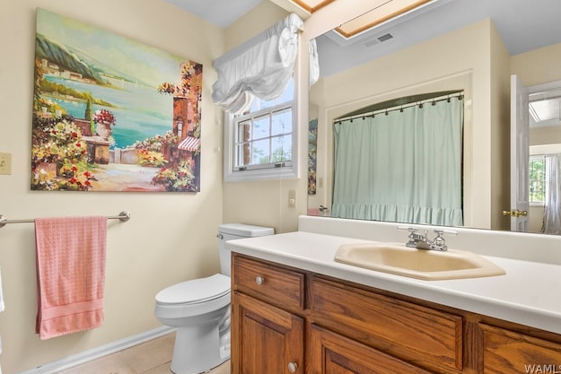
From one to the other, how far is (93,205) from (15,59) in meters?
0.91

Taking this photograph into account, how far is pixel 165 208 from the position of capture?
2.12 metres

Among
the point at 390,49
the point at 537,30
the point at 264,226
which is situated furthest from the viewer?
the point at 264,226

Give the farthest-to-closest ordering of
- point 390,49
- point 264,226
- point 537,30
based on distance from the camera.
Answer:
point 264,226, point 390,49, point 537,30

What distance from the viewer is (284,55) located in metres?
1.81

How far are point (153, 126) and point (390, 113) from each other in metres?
1.60

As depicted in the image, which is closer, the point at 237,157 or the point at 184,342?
the point at 184,342

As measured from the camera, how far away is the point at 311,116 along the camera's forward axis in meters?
1.81

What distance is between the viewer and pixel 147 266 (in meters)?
2.04

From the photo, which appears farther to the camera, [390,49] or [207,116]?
[207,116]

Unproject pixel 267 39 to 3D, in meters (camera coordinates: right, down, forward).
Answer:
(-0.09, -1.02, 1.95)

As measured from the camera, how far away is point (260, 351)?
1.18 m

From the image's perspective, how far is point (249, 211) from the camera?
2.21 meters

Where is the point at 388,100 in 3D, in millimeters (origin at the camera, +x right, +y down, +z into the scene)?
(552, -442, 1443)

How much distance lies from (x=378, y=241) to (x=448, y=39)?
3.17ft

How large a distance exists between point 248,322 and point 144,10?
220 cm

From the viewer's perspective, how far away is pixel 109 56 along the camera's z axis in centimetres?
186

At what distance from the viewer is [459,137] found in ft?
3.97

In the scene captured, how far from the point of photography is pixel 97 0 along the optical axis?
1.83 metres

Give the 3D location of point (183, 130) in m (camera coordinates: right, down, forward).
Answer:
(-0.76, -0.44, 2.20)

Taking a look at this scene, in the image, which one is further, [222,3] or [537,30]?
[222,3]

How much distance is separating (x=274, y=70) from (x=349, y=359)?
1679 mm

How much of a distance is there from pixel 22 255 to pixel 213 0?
2.08 meters
